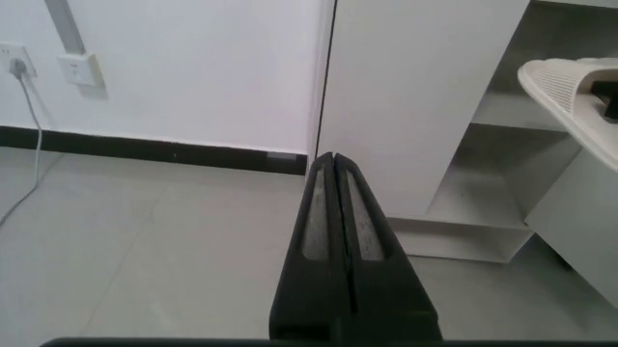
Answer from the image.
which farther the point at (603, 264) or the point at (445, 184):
the point at (445, 184)
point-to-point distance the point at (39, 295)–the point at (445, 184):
79 cm
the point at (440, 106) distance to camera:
43 cm
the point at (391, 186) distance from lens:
53 cm
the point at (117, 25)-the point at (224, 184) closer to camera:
the point at (117, 25)
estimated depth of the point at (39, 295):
54 cm
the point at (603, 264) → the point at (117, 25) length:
97 cm
